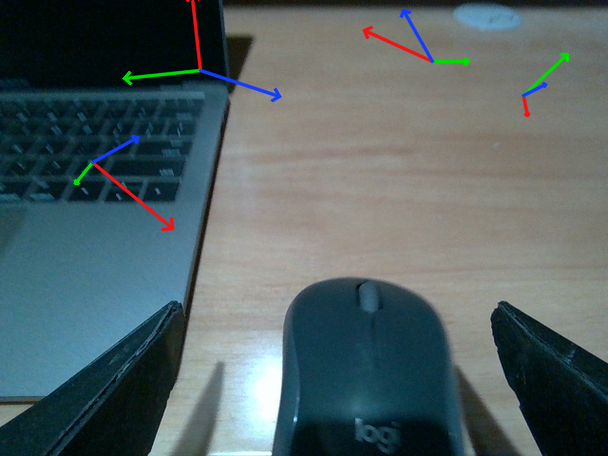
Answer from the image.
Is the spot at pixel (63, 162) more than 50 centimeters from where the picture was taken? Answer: No.
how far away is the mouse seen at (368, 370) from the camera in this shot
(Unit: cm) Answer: 10.5 centimeters.
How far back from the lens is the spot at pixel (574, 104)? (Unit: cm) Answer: 27.8 centimeters.
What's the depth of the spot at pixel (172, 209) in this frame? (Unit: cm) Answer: 18.8 centimeters.
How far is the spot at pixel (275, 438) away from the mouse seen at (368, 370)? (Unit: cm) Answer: 3.1 centimeters.
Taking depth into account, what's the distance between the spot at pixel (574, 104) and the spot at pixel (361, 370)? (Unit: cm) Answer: 28.6 centimeters.
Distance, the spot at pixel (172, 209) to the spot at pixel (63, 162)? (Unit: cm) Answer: 7.8 centimeters.
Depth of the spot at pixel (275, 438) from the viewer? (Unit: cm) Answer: 10.3 centimeters.
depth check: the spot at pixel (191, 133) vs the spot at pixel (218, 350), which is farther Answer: The spot at pixel (191, 133).
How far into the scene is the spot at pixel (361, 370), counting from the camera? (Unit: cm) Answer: 10.5 centimeters.
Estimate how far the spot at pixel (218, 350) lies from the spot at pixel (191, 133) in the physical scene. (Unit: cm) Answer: 13.9 centimeters.
